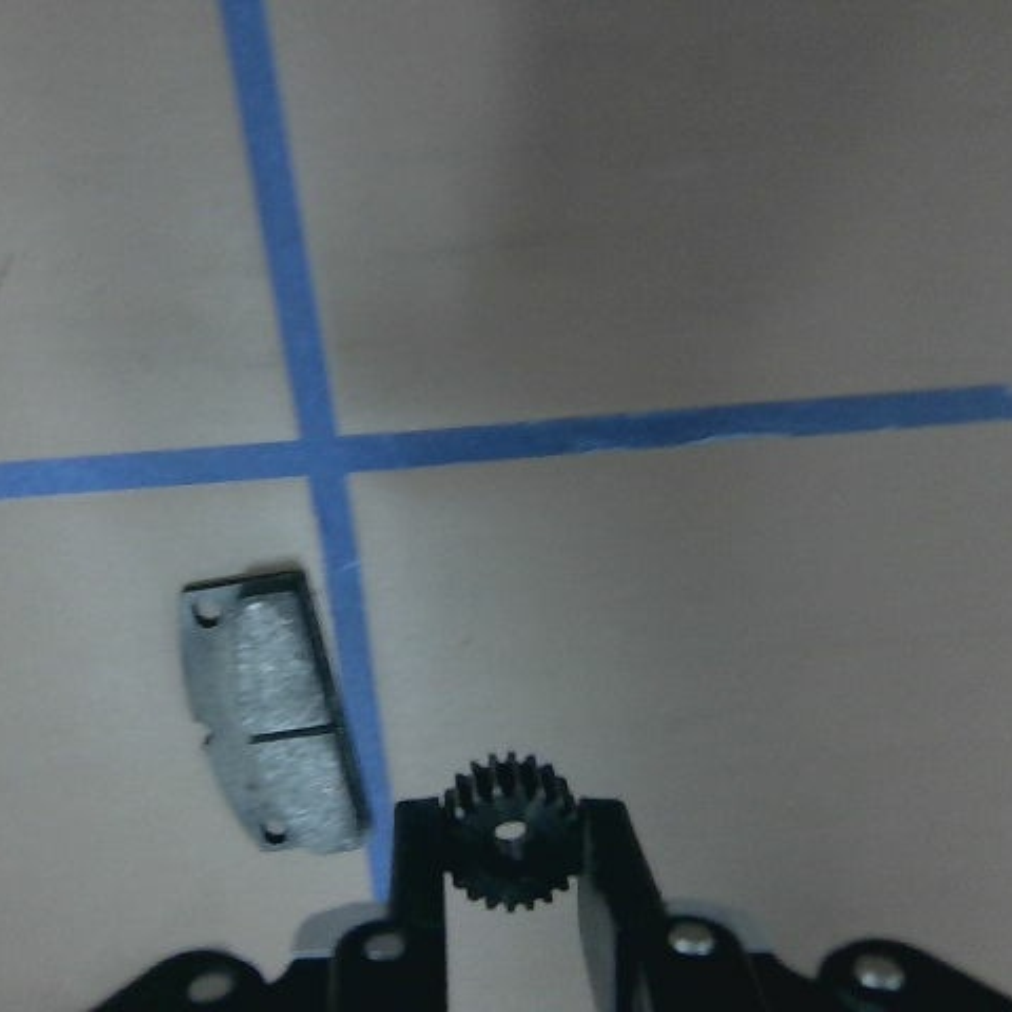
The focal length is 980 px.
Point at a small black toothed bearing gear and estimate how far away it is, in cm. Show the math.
Location: (523, 802)
Opposite edges: (510, 753), (516, 905)
Apparent span = sqrt((516 - 510)**2 + (905 - 753)**2) = 152 px
Actual span ~ 2.3 cm
Distance from the camera = focal length * actual span / apparent span = 980 * 2.3 / 152 = 14.8 cm
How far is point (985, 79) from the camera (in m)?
0.224
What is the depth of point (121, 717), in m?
0.280
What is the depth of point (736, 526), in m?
0.264
